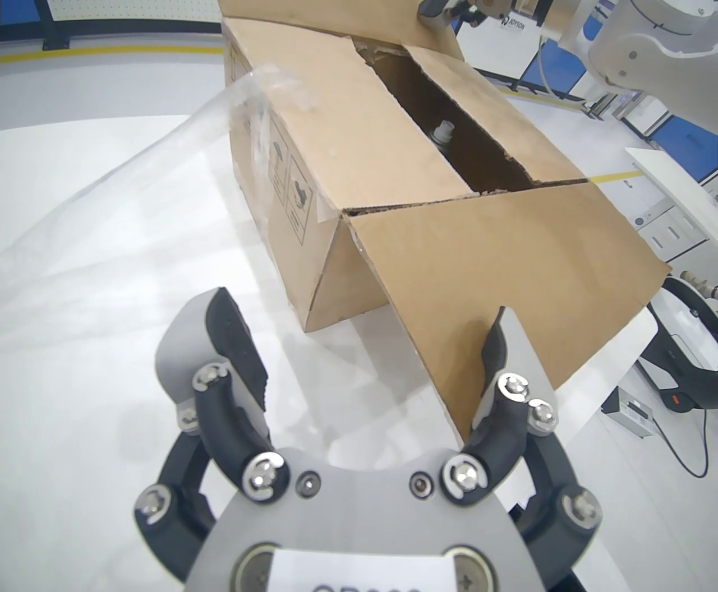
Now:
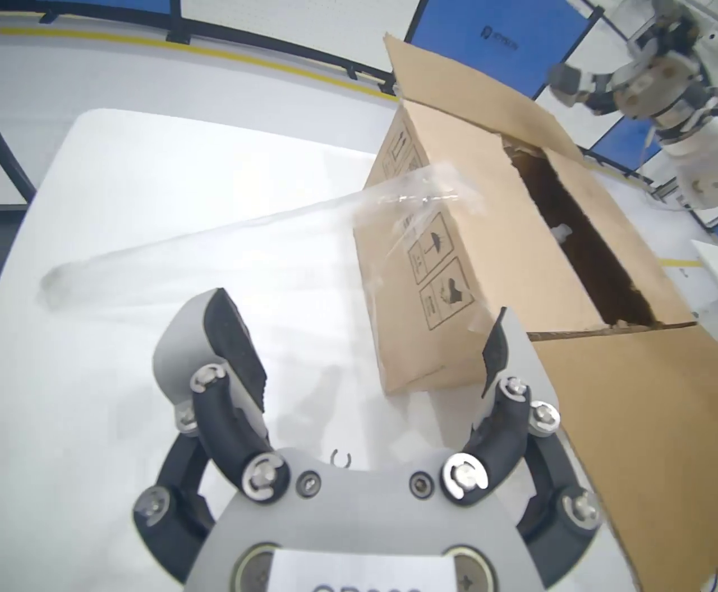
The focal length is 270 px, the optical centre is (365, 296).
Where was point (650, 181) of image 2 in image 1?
[584, 101]
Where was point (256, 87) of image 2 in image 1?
[151, 76]
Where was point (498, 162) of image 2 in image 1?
[343, 84]
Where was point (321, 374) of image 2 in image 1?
hidden
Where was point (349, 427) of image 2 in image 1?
hidden
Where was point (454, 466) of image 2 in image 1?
on the gripper
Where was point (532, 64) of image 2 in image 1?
out of view
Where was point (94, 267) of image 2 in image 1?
out of view
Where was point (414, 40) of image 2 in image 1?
out of view
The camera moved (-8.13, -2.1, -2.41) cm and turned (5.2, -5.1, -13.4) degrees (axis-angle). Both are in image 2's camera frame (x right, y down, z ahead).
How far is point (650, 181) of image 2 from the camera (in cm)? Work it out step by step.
In image 1: (584, 101)
Lens distortion: too large to triangulate
Estimated depth ≈ 399.2 cm
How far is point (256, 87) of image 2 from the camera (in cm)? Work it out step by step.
In image 1: (151, 76)
Lens distortion: too large to triangulate
Estimated depth ≈ 157.2 cm
